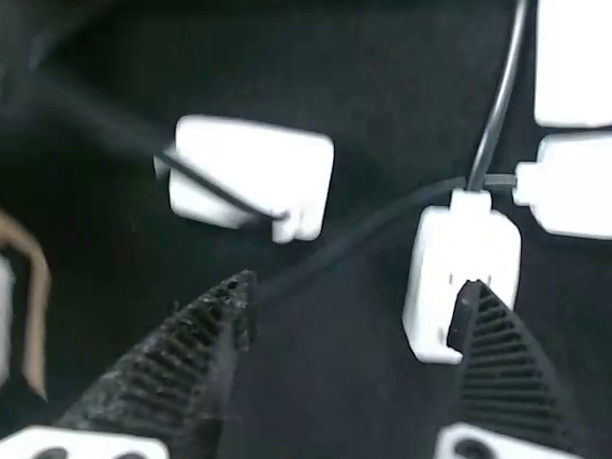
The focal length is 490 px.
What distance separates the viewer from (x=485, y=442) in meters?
0.077

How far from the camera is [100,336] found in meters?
0.190

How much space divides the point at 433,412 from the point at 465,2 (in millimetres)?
146

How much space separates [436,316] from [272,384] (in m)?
0.072

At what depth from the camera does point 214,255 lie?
6.96 inches

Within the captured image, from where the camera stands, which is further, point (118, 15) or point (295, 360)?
point (295, 360)

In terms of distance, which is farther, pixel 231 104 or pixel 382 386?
pixel 382 386

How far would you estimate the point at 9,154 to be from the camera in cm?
17.1

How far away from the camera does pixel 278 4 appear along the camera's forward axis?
0.498ft

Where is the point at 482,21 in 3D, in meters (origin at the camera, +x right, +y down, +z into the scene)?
(0.054, -0.063, 0.150)

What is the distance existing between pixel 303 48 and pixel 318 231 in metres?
0.060

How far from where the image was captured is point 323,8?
15.1 centimetres

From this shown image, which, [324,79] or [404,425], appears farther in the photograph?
[404,425]

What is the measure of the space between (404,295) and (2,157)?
0.152 m

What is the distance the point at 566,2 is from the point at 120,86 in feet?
0.442

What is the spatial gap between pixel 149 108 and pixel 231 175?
3.7cm

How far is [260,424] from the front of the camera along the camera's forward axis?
0.647 feet

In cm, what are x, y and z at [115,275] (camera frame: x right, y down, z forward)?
(-7.2, 1.7, 18.2)

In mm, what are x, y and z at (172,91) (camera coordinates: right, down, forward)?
(-45, -46, 161)

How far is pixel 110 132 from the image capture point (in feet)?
0.545

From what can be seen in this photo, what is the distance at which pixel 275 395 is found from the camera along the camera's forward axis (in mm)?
193
